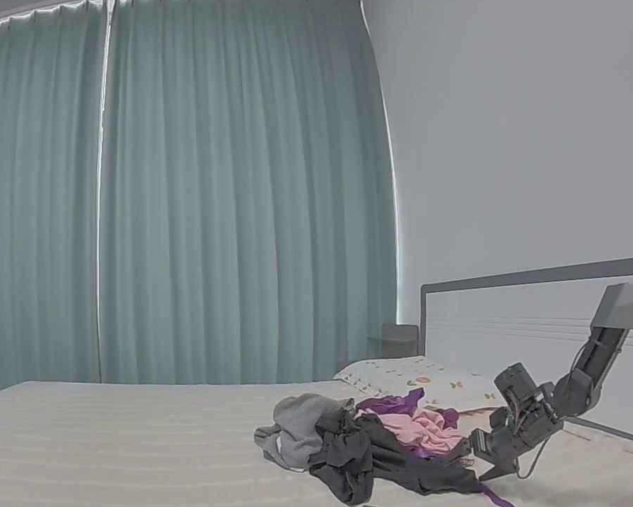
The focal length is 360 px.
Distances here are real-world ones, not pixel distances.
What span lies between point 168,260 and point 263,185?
674mm

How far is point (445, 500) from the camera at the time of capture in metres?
0.55

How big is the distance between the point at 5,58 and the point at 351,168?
7.761 ft

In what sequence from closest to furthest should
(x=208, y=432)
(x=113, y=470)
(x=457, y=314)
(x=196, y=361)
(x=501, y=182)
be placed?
(x=113, y=470) < (x=208, y=432) < (x=501, y=182) < (x=457, y=314) < (x=196, y=361)

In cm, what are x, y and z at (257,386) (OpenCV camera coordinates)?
(-24.2, 58.3, 153.1)

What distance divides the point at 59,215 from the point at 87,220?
179 mm

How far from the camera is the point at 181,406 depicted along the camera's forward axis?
1.08 meters

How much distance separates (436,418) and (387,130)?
189.9 cm

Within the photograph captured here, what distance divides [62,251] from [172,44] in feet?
4.79

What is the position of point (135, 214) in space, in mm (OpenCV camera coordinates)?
(-967, -248, 1844)

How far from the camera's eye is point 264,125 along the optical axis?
2.13 m

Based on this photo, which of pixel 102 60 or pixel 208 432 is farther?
pixel 102 60

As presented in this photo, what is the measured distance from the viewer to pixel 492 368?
133.1 centimetres

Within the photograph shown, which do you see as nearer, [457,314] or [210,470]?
[210,470]

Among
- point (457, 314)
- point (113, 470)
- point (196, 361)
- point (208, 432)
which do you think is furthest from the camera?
point (196, 361)

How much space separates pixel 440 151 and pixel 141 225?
1.56 m

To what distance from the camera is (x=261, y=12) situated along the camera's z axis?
2.28m

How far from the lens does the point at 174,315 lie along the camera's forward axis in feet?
5.96

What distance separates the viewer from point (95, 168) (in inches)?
71.76

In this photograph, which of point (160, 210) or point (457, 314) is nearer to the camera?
point (457, 314)

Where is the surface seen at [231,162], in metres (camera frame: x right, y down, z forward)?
(-0.456, -0.522, 2.041)

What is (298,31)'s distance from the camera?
91.33 inches

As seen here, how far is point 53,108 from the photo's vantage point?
180.9 cm
